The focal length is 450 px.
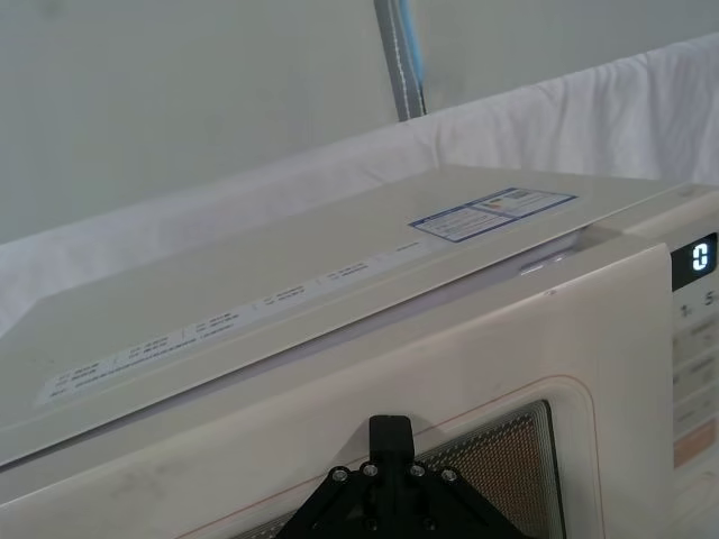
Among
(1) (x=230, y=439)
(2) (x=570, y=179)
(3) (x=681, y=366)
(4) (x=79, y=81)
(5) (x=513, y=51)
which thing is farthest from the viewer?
(5) (x=513, y=51)

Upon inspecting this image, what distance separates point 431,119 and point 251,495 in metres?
0.499

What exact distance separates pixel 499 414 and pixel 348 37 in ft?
2.312

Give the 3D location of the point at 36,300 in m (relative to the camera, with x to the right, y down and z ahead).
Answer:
(-0.325, 0.030, 0.439)

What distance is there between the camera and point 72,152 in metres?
0.651

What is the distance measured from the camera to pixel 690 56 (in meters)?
0.674

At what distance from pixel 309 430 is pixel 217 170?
0.628 meters

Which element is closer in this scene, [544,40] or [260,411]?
[260,411]

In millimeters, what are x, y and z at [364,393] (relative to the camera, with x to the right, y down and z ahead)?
(1, 49, 176)

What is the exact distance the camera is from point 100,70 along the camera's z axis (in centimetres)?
63.9

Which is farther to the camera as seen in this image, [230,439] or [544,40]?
[544,40]

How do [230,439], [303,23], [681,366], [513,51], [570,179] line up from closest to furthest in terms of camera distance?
[230,439], [681,366], [570,179], [303,23], [513,51]

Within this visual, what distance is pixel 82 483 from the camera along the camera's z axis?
159 mm

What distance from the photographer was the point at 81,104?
0.642 m

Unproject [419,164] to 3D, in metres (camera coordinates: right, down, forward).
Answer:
(0.071, -0.133, 0.557)

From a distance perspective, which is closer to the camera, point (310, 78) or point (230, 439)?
point (230, 439)

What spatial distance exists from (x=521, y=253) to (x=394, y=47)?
639 millimetres

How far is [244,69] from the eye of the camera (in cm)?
69.7

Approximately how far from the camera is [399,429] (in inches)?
6.62

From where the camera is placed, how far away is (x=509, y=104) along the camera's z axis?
23.42 inches

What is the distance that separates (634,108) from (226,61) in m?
0.622

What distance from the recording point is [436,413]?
0.604 feet

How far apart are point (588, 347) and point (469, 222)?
0.399 feet
